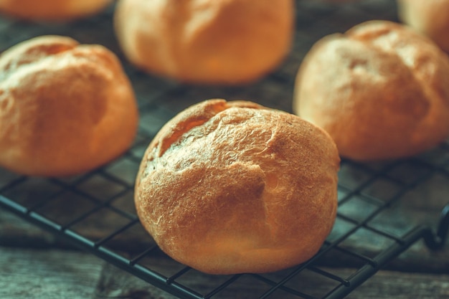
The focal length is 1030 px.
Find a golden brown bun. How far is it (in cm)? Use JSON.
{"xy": [238, 187], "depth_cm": 30.2}
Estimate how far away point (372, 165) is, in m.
0.380
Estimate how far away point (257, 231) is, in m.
0.301
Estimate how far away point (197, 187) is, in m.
0.305
